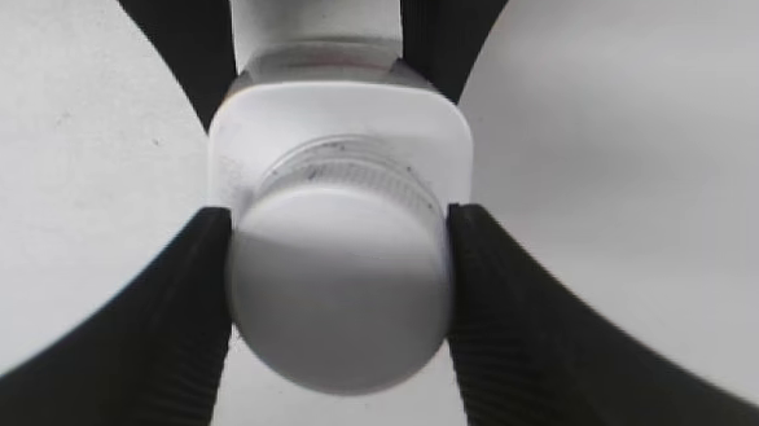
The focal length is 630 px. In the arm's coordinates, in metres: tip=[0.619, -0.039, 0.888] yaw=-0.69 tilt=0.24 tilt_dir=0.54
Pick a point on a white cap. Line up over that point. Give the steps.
White cap: pixel (338, 295)
Going straight down, the gripper lands at: (341, 255)
Gap right in the picture: about -0.003 m
Gap up in the picture: about 0.005 m, ignoring height (the point only appears below the landing spot because of the viewpoint)
Picture right, in the arm's axes = (cos(yaw), sin(yaw)) = (cos(-0.69), sin(-0.69)) = (0.771, -0.637)
Picture up, in the arm's axes = (-sin(yaw), cos(yaw)) = (0.637, 0.771)
Move = gap right * picture right + gap up * picture up = -0.003 * (0.771, -0.637) + 0.005 * (0.637, 0.771) = (0.001, 0.006) m
Target = tip + move = (0.619, -0.039) + (0.001, 0.006) = (0.620, -0.033) m
Length of the move = sqrt(0.001^2 + 0.006^2) = 0.006 m
Lined up already (within 0.02 m)? 0.006 < 0.02, so yes
